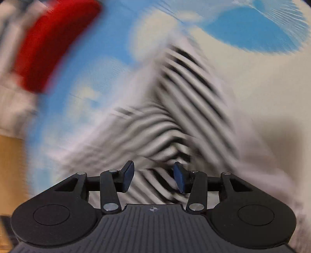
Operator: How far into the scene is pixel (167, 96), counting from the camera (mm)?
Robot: Looks like 247 mm.
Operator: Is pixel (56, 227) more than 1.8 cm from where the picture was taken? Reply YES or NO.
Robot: YES
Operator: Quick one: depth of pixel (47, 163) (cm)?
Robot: Around 56.8 cm.
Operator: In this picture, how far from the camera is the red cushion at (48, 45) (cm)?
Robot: 44.1 cm or so.
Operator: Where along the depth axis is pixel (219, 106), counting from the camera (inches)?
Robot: 7.7 in.
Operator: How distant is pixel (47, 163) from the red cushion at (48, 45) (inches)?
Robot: Close to 22.0 in.
